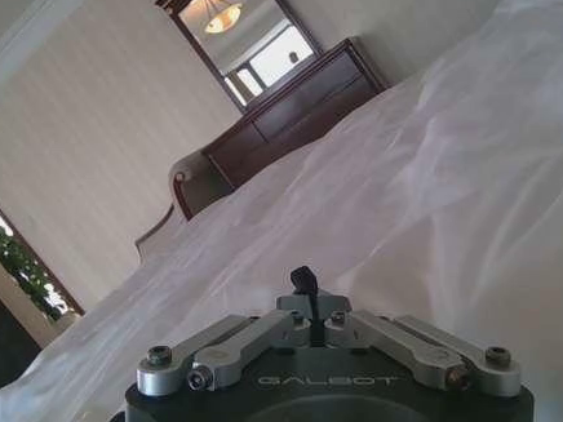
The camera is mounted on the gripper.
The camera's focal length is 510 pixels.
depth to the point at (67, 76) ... 147 in
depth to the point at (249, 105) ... 136 in
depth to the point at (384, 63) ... 125 in
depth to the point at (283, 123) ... 118 in
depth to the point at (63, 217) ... 164 in
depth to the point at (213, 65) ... 134 in
